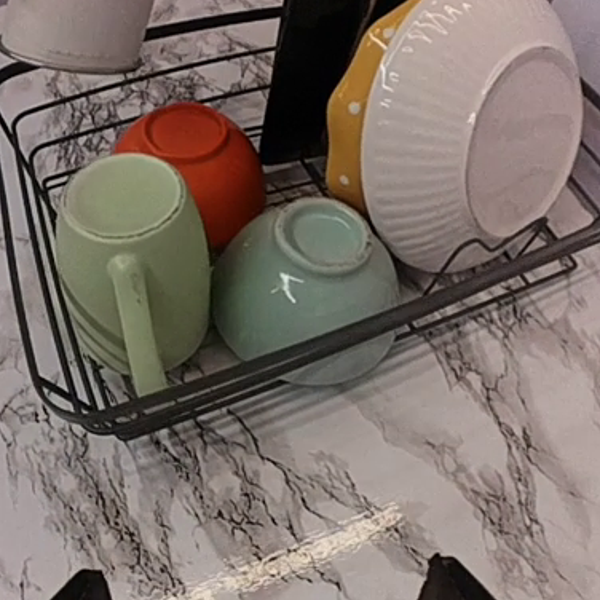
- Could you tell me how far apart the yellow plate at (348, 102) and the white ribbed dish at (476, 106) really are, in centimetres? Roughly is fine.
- ~7 cm.
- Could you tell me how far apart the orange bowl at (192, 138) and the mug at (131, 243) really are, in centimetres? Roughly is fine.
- ~13 cm.
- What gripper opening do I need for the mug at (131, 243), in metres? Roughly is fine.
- ~0.07 m.
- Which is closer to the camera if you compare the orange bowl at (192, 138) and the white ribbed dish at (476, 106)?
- The white ribbed dish.
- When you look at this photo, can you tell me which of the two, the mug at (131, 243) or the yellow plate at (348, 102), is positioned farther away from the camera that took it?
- The yellow plate.
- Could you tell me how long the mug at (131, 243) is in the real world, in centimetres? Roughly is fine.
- ~11 cm.
